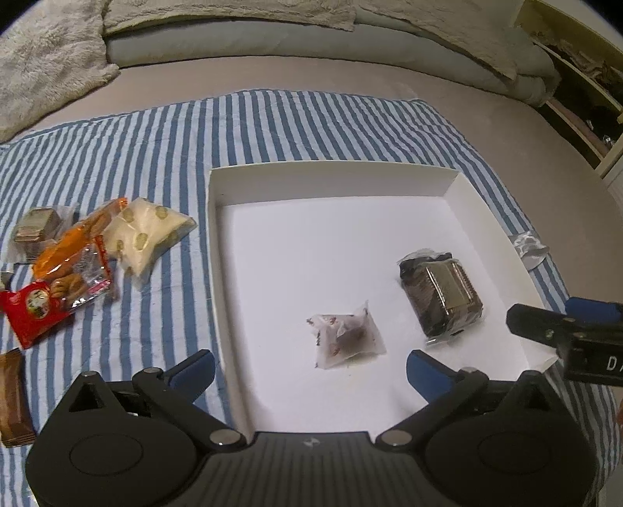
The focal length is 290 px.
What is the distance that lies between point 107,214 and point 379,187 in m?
0.32

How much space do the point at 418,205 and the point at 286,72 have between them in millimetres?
483

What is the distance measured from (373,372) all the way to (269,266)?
5.32 inches

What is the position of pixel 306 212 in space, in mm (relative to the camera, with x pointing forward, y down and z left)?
(313, -79, 4)

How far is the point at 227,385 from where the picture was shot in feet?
0.64

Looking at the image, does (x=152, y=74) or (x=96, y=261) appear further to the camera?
(x=152, y=74)

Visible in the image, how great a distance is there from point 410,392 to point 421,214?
0.740ft

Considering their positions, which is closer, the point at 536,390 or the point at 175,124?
the point at 536,390

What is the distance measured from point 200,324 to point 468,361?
0.26m

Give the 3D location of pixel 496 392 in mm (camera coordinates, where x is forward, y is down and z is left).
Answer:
(76, 35, -60)

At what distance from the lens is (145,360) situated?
0.692 ft

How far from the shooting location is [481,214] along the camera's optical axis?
0.32m

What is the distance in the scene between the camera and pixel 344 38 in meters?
0.61

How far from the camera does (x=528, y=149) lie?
610 millimetres

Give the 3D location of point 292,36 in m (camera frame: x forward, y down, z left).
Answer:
(0.580, -0.682, 0.049)

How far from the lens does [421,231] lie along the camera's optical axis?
1.090 ft

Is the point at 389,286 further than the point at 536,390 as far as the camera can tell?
Yes

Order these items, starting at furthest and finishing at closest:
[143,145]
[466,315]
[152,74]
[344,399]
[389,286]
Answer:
[152,74] > [143,145] > [389,286] > [466,315] > [344,399]

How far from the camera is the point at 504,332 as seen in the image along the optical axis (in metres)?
0.28

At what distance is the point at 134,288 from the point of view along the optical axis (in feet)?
0.80

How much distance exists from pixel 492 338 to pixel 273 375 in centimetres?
23.8

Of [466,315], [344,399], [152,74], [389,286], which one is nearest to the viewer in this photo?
[344,399]

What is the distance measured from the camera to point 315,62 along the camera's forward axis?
2.030ft
